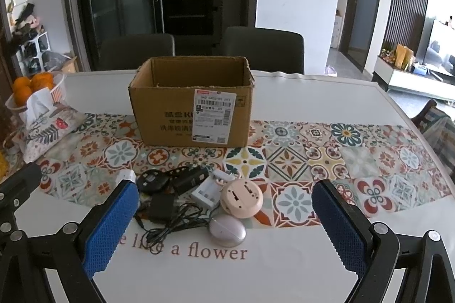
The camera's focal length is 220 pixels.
Prompt: which direction does the patterned cloth at (382, 167) need to be dragged to reach the pink round gadget, right or left? Return JSON.
Response: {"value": "left"}

Prompt: Would a finger opening of 10 cm be wide enough for the cardboard box at (186, 100)? Return JSON.
Response: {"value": false}

Prompt: Would a person carrying the patterned cloth at (382, 167) over to the cardboard box at (186, 100) have to move it toward the right or the left side of the photo? Return JSON.
Response: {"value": "left"}

Prompt: To reach the cardboard box at (186, 100), which vertical direction in the picture must the pink round gadget travel? Return JSON.
Response: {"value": "up"}

